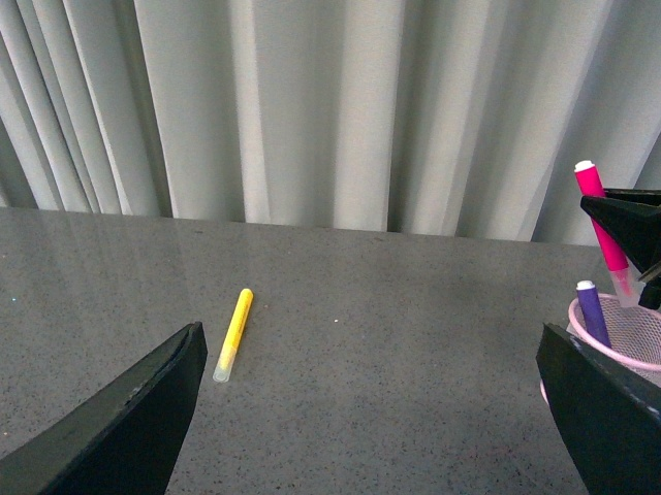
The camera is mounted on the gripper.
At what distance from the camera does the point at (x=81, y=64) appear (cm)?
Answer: 54.3 cm
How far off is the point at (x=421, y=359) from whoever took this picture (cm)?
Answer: 43.5 cm
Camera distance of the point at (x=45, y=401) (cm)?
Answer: 37.2 cm
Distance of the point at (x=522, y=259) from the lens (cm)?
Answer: 62.0 cm
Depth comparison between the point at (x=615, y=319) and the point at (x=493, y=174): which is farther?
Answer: The point at (x=493, y=174)
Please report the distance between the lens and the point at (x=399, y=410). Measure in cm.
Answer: 37.9 cm
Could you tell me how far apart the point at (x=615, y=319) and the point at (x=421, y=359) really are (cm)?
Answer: 18.6 cm
